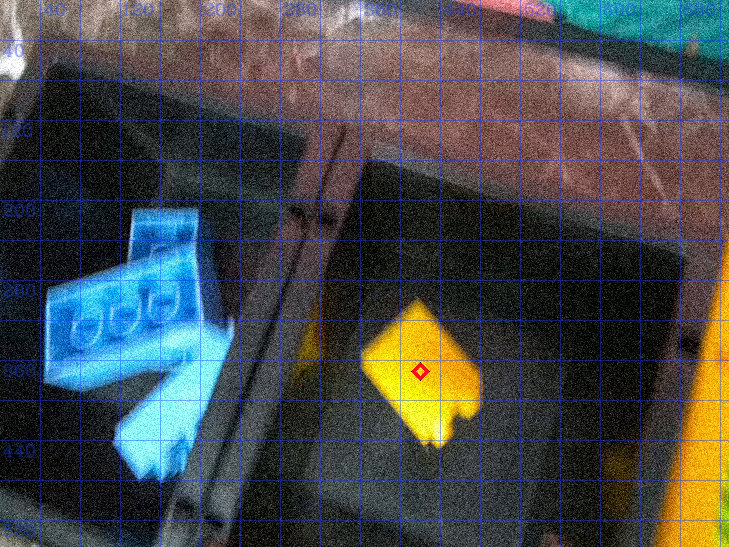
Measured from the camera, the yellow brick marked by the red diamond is 16.8 centimeters away.
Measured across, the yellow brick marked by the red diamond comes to 4.3 centimeters.
